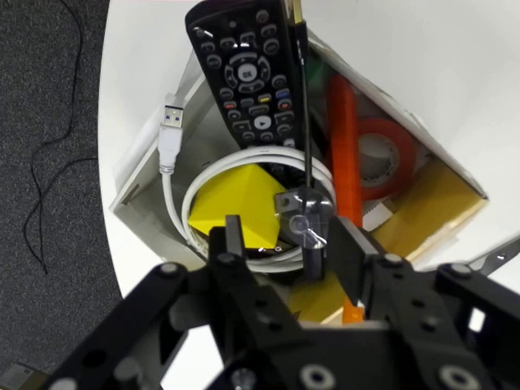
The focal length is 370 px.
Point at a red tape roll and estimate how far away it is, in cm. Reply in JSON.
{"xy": [381, 186], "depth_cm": 29.4}
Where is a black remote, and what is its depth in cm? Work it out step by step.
Pixel: (238, 30)
Endpoints: (209, 83), (296, 66)
Size in the image = sqrt((296 - 209)**2 + (83 - 66)**2) = 89 px
Actual size ~ 4.8 cm
Depth = focal length * actual size / size in the image = 370 * 4.8 / 89 = 20.0 cm
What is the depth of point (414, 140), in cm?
28.8
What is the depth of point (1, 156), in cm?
136.9
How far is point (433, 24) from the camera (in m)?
0.27
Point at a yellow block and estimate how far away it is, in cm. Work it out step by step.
Pixel: (238, 193)
Endpoints: (200, 189), (275, 213)
Size in the image = sqrt((275 - 200)**2 + (213 - 189)**2) = 79 px
Actual size ~ 5.8 cm
Depth = focal length * actual size / size in the image = 370 * 5.8 / 79 = 27.2 cm
